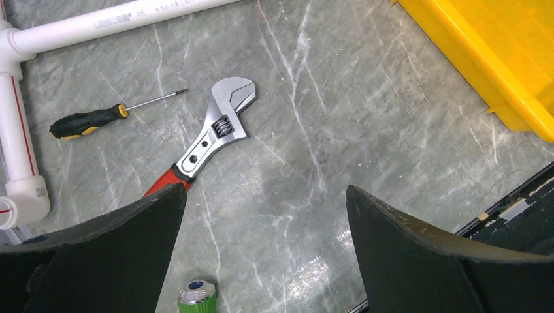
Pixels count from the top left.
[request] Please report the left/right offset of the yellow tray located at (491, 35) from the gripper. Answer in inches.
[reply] right 9.0 inches
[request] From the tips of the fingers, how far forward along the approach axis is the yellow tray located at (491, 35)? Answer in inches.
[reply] about 8.0 inches
